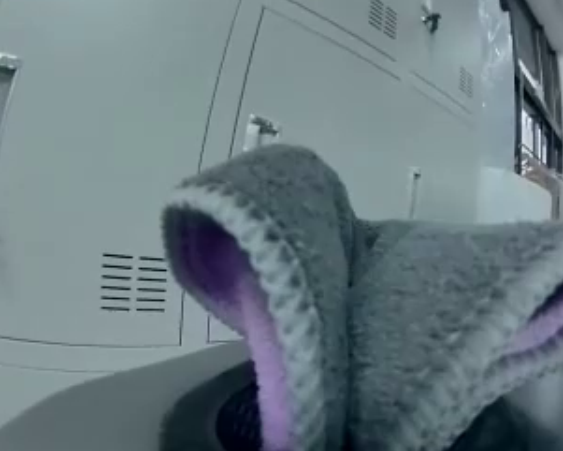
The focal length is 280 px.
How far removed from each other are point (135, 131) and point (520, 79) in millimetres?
3694

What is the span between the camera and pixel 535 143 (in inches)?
109.48

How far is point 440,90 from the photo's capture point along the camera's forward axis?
477 millimetres

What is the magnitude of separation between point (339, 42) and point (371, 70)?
71mm

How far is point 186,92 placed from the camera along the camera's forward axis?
0.927 ft

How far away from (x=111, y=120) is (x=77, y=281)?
0.162 metres

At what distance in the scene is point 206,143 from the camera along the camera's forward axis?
0.987ft

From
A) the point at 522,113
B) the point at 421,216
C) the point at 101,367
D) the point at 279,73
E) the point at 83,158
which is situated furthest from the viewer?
the point at 522,113

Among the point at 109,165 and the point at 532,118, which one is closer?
the point at 109,165

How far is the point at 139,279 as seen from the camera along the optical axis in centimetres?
28.9

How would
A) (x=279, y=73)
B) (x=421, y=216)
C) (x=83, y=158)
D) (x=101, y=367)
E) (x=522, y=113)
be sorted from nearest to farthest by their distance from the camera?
(x=83, y=158) < (x=101, y=367) < (x=279, y=73) < (x=421, y=216) < (x=522, y=113)

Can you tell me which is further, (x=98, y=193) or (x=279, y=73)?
(x=279, y=73)

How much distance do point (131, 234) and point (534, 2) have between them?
222.70 inches

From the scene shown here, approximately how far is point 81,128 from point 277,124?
8.47 inches

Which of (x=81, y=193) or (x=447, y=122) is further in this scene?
(x=447, y=122)

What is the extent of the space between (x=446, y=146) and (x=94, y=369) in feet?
2.180

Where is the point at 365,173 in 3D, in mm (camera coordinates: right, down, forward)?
(127, -79, 407)

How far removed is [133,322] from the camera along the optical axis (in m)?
0.291

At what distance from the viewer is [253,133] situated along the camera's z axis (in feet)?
1.059

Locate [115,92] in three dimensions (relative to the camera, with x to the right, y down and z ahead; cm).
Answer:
(-17.2, -12.8, 25.1)

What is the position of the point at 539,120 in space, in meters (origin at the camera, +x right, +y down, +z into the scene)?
(3.644, -1.437, 2.828)

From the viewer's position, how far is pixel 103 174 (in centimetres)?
26.1

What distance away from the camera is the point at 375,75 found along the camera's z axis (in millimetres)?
393
